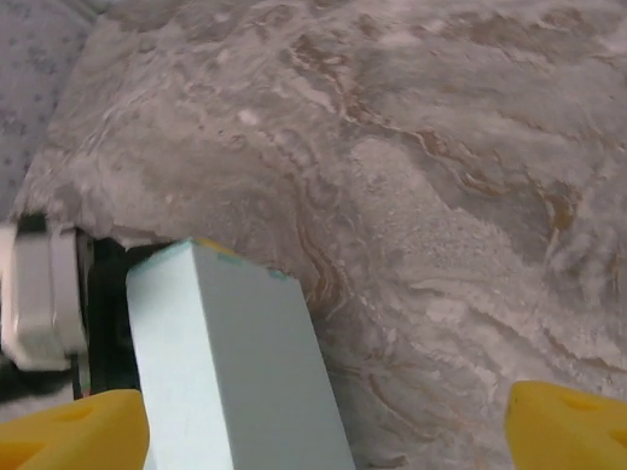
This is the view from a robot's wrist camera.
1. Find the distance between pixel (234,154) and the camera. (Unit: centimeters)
44.4
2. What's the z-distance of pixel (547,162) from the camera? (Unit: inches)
10.9
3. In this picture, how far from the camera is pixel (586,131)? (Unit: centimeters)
27.1
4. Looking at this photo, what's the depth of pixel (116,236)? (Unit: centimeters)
50.4
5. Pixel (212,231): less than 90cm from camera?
Yep.
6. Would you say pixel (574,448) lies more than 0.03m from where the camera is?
Yep.
